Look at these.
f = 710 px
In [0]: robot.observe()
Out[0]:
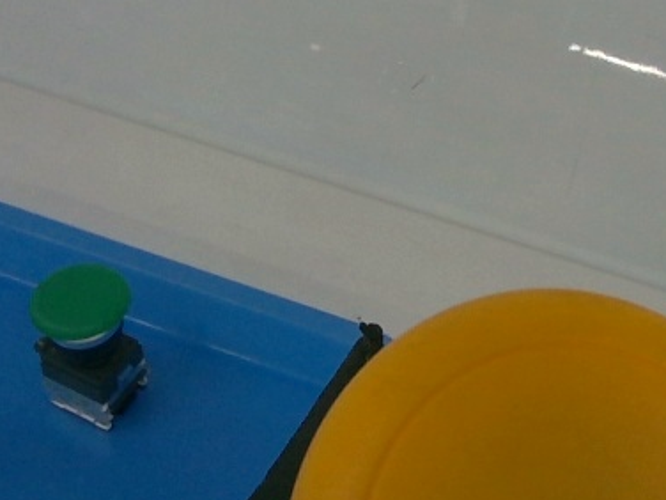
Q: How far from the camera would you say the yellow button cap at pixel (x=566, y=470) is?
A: That's 6.3 centimeters.
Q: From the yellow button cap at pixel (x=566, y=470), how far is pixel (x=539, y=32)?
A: Roughly 41.5 centimeters in a straight line.
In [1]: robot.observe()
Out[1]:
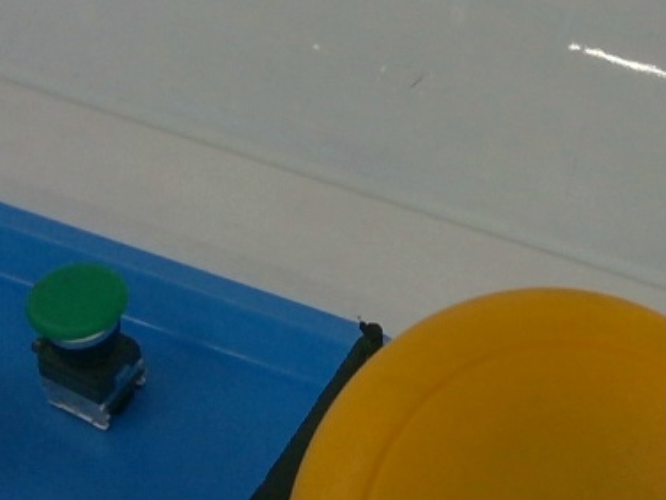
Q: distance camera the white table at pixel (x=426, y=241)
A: It's roughly 46.0 centimeters from the lens.
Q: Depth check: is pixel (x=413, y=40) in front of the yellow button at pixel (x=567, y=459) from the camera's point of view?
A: No
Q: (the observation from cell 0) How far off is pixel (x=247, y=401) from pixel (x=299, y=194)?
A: 16.2 centimeters
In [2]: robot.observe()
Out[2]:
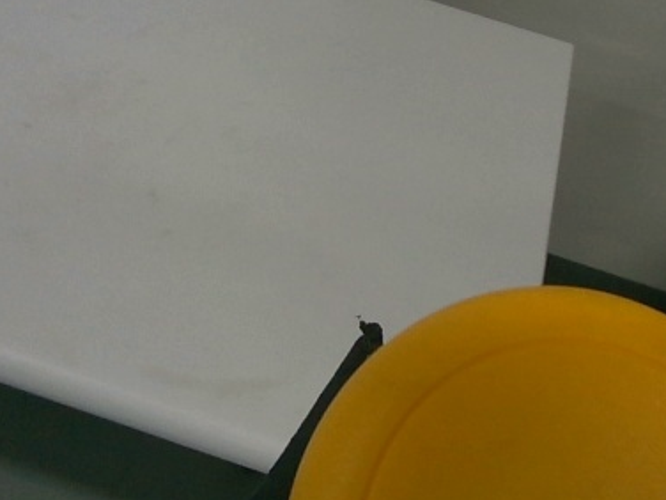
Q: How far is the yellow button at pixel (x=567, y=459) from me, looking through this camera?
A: It's about 7.3 centimeters away.
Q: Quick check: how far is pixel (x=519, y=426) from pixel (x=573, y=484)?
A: roughly 0.8 centimeters
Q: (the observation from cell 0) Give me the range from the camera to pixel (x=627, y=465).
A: About 6.3 centimeters from the camera.
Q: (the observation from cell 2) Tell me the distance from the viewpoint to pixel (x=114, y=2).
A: The camera is 60.9 centimeters from pixel (x=114, y=2).
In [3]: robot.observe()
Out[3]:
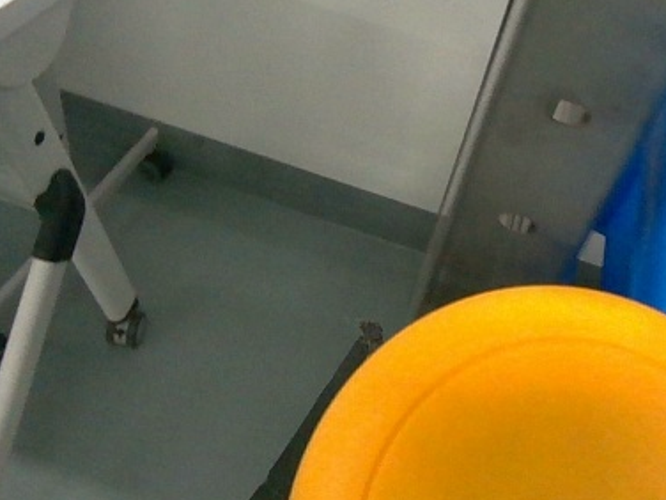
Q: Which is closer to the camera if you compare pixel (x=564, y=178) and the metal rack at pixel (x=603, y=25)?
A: The metal rack at pixel (x=603, y=25) is in front.
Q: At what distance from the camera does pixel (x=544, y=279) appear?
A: I'd estimate 24.9 centimeters.
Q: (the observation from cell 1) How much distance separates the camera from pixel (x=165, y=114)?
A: I'd say 51.9 centimeters.
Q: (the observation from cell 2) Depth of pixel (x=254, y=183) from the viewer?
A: I'd estimate 48.6 centimeters.
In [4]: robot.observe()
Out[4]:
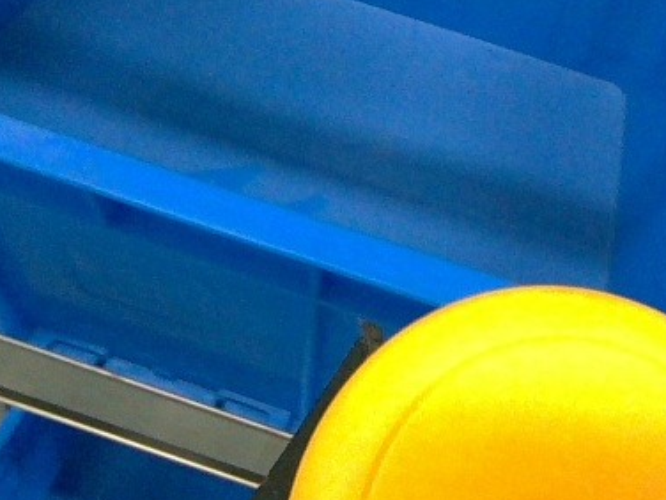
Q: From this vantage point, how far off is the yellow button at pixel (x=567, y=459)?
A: 6.4 centimeters.
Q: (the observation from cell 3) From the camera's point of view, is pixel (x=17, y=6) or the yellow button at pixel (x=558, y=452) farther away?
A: I think pixel (x=17, y=6).
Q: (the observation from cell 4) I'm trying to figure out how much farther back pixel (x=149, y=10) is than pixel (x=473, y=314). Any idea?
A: The gap is 40.5 centimeters.
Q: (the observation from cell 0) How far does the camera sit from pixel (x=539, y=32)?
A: Depth: 43.1 centimeters.
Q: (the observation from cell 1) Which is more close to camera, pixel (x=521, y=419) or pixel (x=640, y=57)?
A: The nearer one is pixel (x=521, y=419).
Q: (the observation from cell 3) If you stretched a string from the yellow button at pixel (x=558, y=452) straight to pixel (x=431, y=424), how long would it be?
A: Approximately 1.3 centimeters.
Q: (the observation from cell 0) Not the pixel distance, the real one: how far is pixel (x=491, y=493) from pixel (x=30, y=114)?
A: About 50.3 centimeters.
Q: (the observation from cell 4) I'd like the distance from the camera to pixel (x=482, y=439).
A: The camera is 6.8 centimeters from pixel (x=482, y=439).
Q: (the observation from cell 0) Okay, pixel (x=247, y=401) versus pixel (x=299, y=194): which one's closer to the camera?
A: That's pixel (x=247, y=401).
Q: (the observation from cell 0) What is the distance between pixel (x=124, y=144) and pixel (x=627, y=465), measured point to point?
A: Estimated: 47.1 centimeters.
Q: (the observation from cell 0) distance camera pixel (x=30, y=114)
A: The camera is 50.4 centimeters from pixel (x=30, y=114).
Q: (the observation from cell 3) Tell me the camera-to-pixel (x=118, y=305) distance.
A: The depth is 108.8 centimeters.
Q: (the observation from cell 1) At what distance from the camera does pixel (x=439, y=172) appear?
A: 48.3 centimeters from the camera.
